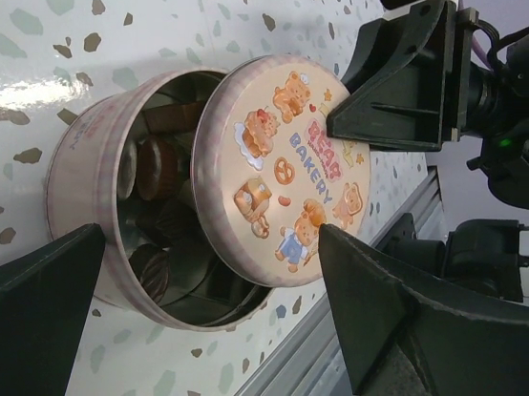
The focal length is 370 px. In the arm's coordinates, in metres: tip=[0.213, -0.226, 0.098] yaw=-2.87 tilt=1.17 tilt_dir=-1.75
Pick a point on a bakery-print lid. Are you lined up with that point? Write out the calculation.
Bakery-print lid: pixel (285, 172)
Where the gripper would land if lowered vertically: (99, 228)
Offset right in the picture ~ 0.051 m
Offset up in the picture ~ 0.029 m
Picture right, in the arm's axes = (cos(yaw), sin(yaw)) = (cos(-2.87), sin(-2.87)) = (-0.963, -0.268)
Picture up, in the arm's axes = (-sin(yaw), cos(yaw)) = (0.268, -0.963)
Move = offset right * picture right + offset up * picture up = 0.051 * (-0.963, -0.268) + 0.029 * (0.268, -0.963) = (-0.041, -0.042) m
Goal = tip + move = (0.213, -0.226) + (-0.041, -0.042) = (0.172, -0.268) m
Length of the move = sqrt((-0.041)**2 + (-0.042)**2) = 0.059 m
Lined up (within 0.02 m)? 0.059 >= 0.02, so no
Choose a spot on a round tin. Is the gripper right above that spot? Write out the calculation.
Round tin: pixel (75, 196)
Where the gripper would land if lowered vertically: (99, 228)
Offset right in the picture ~ -0.032 m
Offset up in the picture ~ 0.015 m
Picture right, in the arm's axes = (cos(yaw), sin(yaw)) = (cos(-2.87), sin(-2.87)) = (-0.963, -0.268)
Picture up, in the arm's axes = (-sin(yaw), cos(yaw)) = (0.268, -0.963)
Move = offset right * picture right + offset up * picture up = -0.032 * (-0.963, -0.268) + 0.015 * (0.268, -0.963) = (0.035, -0.006) m
Goal = tip + move = (0.213, -0.226) + (0.035, -0.006) = (0.248, -0.232) m
Length of the move = sqrt(0.035**2 + (-0.006)**2) = 0.036 m
Lined up (within 0.02 m)? 0.036 >= 0.02, so no
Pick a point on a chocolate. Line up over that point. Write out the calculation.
Chocolate: pixel (157, 167)
Where the gripper would land if lowered vertically: (99, 228)
Offset right in the picture ~ 0.015 m
Offset up in the picture ~ 0.033 m
Picture right, in the arm's axes = (cos(yaw), sin(yaw)) = (cos(-2.87), sin(-2.87)) = (-0.963, -0.268)
Picture up, in the arm's axes = (-sin(yaw), cos(yaw)) = (0.268, -0.963)
Move = offset right * picture right + offset up * picture up = 0.015 * (-0.963, -0.268) + 0.033 * (0.268, -0.963) = (-0.006, -0.036) m
Goal = tip + move = (0.213, -0.226) + (-0.006, -0.036) = (0.207, -0.262) m
Length of the move = sqrt((-0.006)**2 + (-0.036)**2) = 0.036 m
Lined up to begin with (within 0.02 m)? 0.036 >= 0.02, so no
